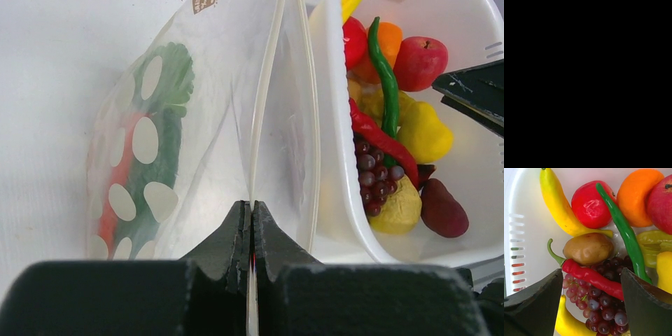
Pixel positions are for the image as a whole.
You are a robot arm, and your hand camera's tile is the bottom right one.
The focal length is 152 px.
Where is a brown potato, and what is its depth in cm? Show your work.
Location: (588, 248)
Opposite edges: (565, 256), (612, 242)
Size in pixels = √((612 - 565)² + (256 - 242)²) = 49 px
Physical size ≈ 8.4 cm
Distance from the camera = focal length × physical size / size in pixels = 152 × 8.4 / 49 = 26.1 cm
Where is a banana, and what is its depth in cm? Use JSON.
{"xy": [556, 201], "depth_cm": 23.2}
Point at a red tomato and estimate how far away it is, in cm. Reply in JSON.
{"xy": [591, 205], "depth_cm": 24.0}
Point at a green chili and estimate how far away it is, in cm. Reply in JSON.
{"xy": [623, 227], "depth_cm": 21.9}
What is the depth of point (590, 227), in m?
0.27
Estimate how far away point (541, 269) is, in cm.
25.2
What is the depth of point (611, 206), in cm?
22.3
